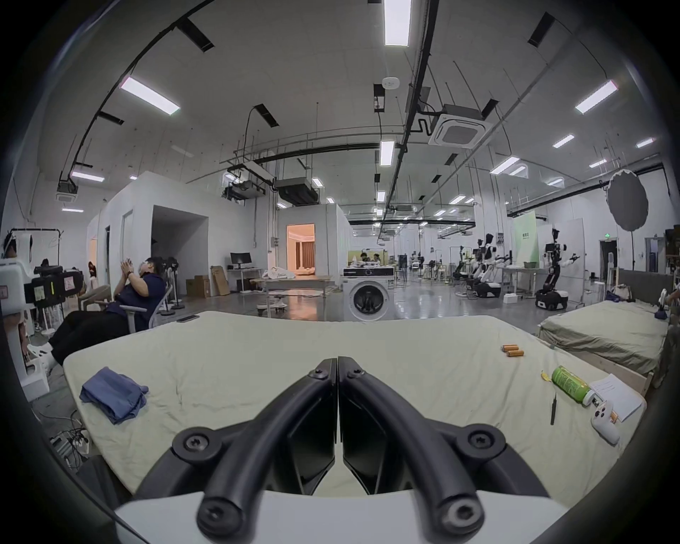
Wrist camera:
* **estimated depth of the spot at (474, 186):** 5.99 m
* **the spot at (254, 215) distance to camera:** 6.87 m
* **the spot at (260, 173) range from camera:** 4.87 m
* **the spot at (247, 175) vs the spot at (369, 289) depth delta:** 3.69 m
